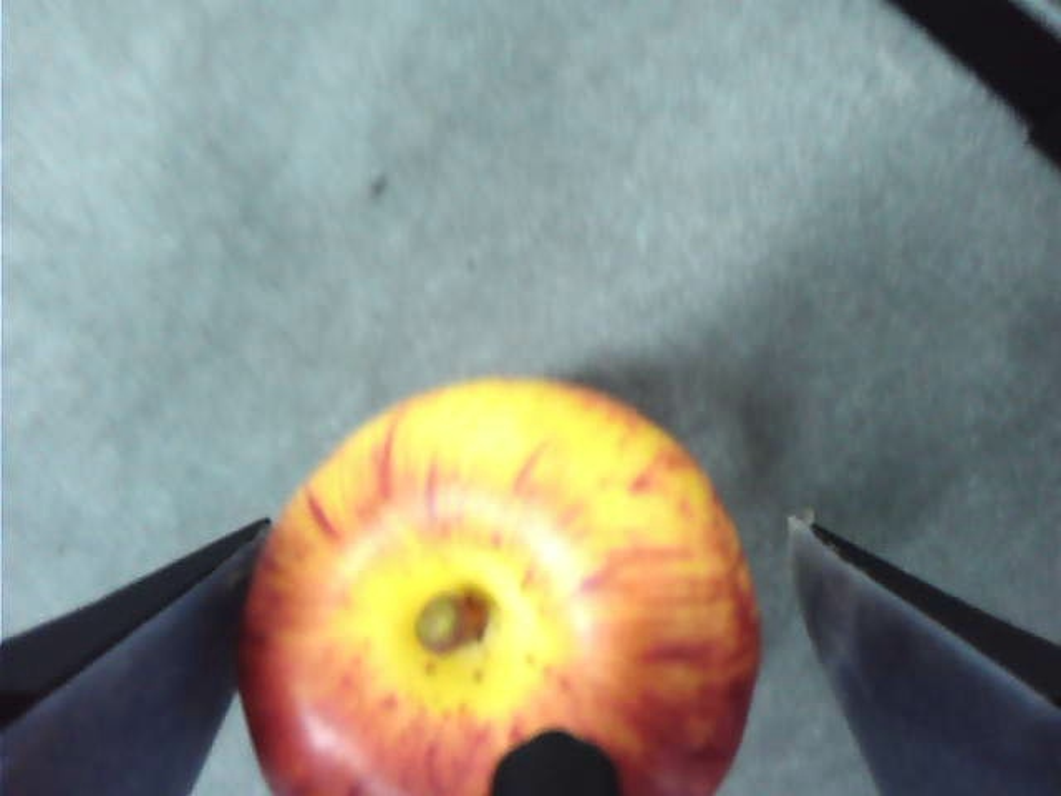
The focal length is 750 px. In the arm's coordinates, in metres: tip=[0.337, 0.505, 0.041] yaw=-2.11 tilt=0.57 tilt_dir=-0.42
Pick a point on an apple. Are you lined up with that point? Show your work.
Apple: at (499, 587)
Going straight down, the gripper lands at: (543, 540)
Error right in the picture: about -0.002 m
Error up in the picture: about -0.005 m
Picture right, in the arm's axes = (cos(yaw), sin(yaw)) = (cos(-2.11), sin(-2.11)) = (-0.513, -0.858)
Picture up, in the arm's axes = (-sin(yaw), cos(yaw)) = (0.858, -0.513)
Move = error right * picture right + error up * picture up = -0.002 * (-0.513, -0.858) + (-0.005) * (0.858, -0.513) = (-0.003, 0.004) m
Target = tip + move = (0.337, 0.505) + (-0.003, 0.004) = (0.334, 0.509) m
Distance to move = sqrt((-0.003)^2 + 0.004^2) = 0.005 m
Lined up (within 0.02 m)? 0.005 < 0.02, so yes
